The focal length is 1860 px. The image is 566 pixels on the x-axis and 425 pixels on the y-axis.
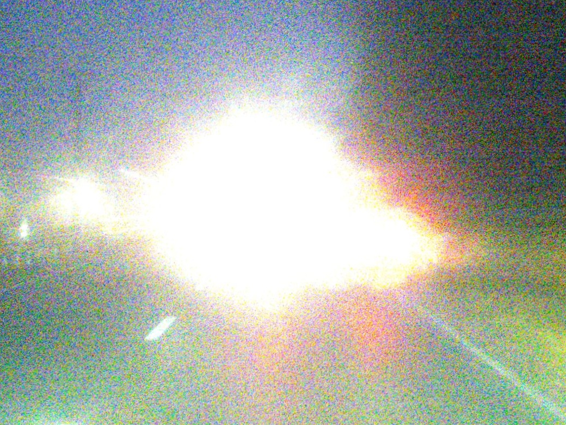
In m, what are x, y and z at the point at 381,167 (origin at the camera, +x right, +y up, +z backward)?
(1.56, 0.71, -29.64)

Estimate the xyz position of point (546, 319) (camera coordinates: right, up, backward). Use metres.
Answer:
(2.90, -1.17, -20.50)

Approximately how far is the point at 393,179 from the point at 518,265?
600 cm

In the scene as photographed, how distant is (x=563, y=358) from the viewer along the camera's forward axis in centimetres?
1729

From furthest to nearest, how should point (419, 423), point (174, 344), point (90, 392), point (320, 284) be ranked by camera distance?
point (320, 284) > point (174, 344) > point (90, 392) > point (419, 423)

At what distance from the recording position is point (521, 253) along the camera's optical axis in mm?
36275

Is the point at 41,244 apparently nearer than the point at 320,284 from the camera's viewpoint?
No

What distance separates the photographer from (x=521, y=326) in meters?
20.6

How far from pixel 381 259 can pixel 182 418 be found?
1645 cm

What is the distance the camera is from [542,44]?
4620 centimetres

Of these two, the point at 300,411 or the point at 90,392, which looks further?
the point at 90,392

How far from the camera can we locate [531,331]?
20.0 metres

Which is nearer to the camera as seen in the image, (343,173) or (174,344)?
(174,344)

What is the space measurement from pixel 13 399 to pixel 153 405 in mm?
1257

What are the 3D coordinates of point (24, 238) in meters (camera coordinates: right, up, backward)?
(-6.11, -0.61, -44.23)

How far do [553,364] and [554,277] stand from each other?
1321cm

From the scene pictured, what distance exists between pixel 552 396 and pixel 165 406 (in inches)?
133

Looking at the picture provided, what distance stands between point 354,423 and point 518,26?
111ft

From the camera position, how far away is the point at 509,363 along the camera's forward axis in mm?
18174

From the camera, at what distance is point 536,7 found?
4530 centimetres

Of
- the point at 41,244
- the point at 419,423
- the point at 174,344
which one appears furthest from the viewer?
the point at 41,244

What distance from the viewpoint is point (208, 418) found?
1318 cm

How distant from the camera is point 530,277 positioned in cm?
3219
